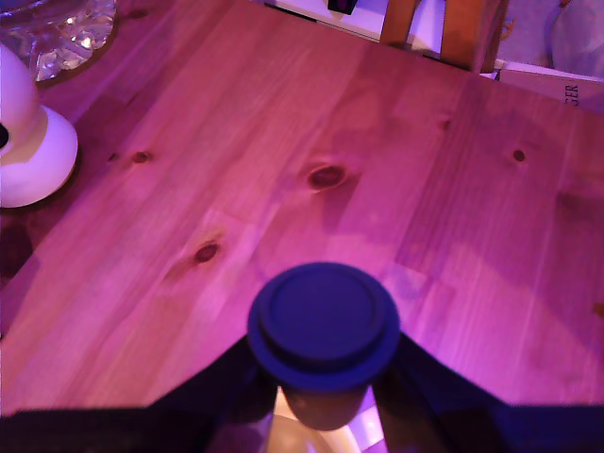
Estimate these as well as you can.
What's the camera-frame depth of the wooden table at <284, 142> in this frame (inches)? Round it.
It's about 13 inches away.

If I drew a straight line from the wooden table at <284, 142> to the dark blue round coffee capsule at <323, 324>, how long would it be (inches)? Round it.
Somewhere around 10 inches.

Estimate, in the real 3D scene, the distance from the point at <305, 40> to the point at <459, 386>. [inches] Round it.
Best guess: 14 inches.

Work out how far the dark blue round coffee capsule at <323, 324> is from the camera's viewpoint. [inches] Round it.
Somewhere near 3 inches.

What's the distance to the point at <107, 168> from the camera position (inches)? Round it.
Estimated at 13 inches.

